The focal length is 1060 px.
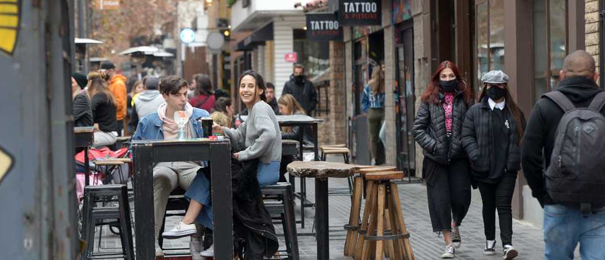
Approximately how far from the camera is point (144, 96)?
14874 millimetres

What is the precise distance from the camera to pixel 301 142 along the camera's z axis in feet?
38.1

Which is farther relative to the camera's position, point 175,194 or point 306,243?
point 306,243

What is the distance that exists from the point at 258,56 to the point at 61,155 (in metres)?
36.2

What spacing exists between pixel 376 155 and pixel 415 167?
10.2ft

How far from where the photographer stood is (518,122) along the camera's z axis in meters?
9.68

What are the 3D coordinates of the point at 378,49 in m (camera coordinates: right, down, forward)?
(1.57, -1.65, 21.70)

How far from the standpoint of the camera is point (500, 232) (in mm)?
10113

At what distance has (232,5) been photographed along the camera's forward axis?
135ft

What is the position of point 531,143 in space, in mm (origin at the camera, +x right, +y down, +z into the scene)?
(1355, 79, 6250)

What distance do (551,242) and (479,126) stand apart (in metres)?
3.46

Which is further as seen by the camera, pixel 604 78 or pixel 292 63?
pixel 292 63

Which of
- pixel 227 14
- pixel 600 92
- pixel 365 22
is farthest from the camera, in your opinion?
pixel 227 14

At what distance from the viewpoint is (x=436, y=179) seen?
981 cm

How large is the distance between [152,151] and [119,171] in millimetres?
5632

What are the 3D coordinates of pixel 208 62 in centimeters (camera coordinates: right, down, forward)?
(-573, -412, 6470)

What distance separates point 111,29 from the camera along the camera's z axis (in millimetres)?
46582

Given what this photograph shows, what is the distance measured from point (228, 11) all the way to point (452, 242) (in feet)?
128

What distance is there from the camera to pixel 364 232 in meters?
9.09

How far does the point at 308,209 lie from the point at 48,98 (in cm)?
1009

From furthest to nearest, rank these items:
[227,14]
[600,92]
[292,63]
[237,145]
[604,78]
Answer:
[227,14] → [292,63] → [604,78] → [237,145] → [600,92]

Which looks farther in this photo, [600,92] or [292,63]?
[292,63]

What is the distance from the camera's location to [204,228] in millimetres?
8559
